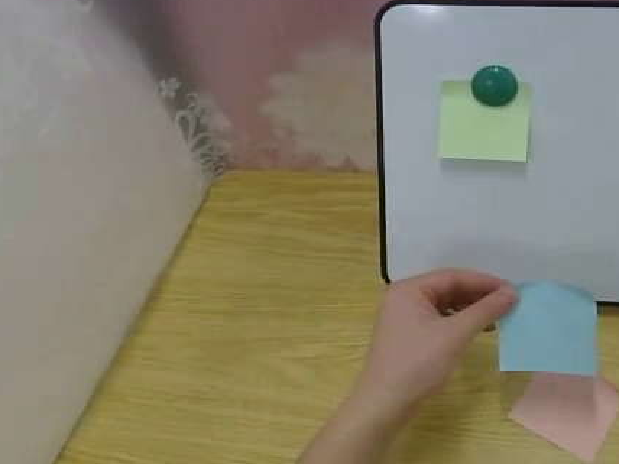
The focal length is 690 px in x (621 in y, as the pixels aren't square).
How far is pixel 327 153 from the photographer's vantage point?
805 mm

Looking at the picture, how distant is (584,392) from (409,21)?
37.0 centimetres

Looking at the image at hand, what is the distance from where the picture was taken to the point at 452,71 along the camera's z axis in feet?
1.816

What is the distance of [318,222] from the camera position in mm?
800

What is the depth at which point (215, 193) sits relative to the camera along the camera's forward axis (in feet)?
2.800

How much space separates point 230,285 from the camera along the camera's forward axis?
0.760 m

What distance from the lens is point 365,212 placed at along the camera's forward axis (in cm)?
79.8

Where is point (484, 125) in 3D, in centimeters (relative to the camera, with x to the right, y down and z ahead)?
(14.2, -9.6, 55.8)

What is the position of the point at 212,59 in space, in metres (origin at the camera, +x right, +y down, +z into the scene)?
(-0.096, -0.191, 0.714)

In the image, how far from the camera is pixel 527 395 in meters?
0.584

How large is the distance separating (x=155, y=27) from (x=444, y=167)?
323 mm

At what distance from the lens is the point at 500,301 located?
20.07 inches

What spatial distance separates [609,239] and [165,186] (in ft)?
1.404

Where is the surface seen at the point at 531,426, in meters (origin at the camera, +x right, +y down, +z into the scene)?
(0.178, 0.176, 0.570)

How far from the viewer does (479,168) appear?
57.8 cm
